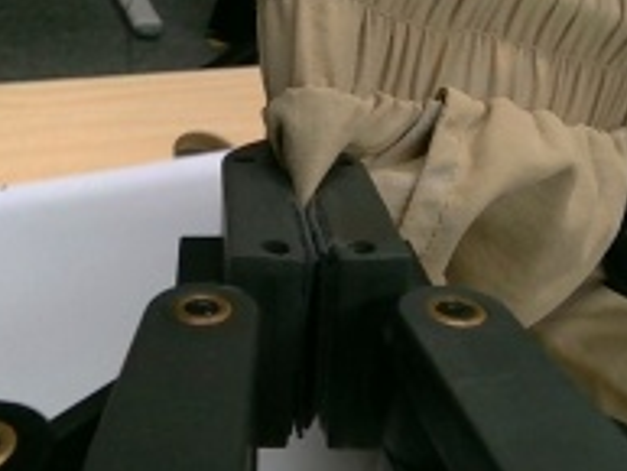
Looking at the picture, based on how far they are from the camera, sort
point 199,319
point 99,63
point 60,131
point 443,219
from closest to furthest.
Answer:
point 199,319 < point 443,219 < point 60,131 < point 99,63

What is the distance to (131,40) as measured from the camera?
151.6 centimetres

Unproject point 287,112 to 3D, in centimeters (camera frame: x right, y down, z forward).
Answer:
(-0.4, -1.8, 10.5)

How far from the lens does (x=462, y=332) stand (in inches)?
2.91

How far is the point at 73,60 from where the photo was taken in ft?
4.579

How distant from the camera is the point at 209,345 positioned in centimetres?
6.9

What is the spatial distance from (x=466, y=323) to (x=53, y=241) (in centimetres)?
31.2

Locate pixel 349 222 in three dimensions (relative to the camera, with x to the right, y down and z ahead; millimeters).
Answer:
(4, -2, 93)

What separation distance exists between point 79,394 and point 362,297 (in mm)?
257

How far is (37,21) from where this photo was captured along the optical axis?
141.9 centimetres

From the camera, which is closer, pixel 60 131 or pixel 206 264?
pixel 206 264

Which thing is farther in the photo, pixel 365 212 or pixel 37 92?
pixel 37 92

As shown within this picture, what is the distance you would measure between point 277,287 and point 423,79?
70mm

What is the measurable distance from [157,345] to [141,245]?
0.314m

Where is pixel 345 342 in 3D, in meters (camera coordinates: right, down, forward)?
(0.004, 0.013, 0.087)

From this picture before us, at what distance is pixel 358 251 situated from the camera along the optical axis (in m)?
0.089

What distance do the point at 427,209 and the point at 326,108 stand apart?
3.2 centimetres

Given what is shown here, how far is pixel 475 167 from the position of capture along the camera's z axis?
13.3cm

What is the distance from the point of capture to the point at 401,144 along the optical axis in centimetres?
13.6

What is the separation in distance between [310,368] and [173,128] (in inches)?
15.71

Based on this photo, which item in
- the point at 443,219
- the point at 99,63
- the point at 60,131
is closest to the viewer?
the point at 443,219

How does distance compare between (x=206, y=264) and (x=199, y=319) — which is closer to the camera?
(x=199, y=319)

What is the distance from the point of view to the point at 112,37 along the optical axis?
1.491 m
